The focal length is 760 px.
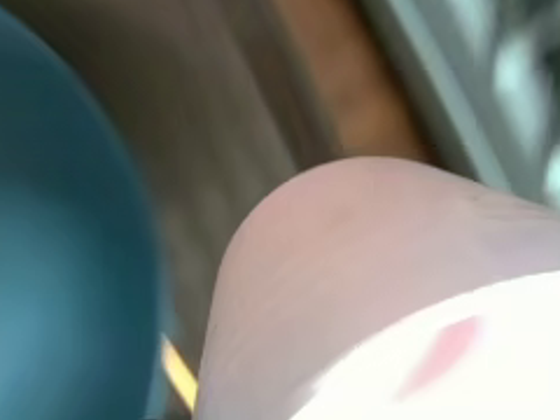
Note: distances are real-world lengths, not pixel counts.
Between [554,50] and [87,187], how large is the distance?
0.160m

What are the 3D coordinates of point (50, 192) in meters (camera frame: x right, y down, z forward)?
(-0.071, -0.005, 0.226)

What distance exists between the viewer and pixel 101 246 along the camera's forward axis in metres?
0.217

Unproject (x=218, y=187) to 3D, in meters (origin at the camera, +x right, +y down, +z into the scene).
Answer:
(-0.024, -0.008, 0.280)

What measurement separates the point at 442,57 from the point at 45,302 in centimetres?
16.9

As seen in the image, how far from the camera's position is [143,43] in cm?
27.9

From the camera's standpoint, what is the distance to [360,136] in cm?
31.6

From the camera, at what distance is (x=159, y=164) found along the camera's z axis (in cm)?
27.2

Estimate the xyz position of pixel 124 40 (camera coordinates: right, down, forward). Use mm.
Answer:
(-58, -63, 276)

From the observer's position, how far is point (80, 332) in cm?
21.9

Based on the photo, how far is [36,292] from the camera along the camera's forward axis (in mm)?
231

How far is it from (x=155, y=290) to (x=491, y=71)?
150 mm

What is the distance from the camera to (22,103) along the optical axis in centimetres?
22.0

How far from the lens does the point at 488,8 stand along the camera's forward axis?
0.274 meters

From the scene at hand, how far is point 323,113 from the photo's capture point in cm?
31.1
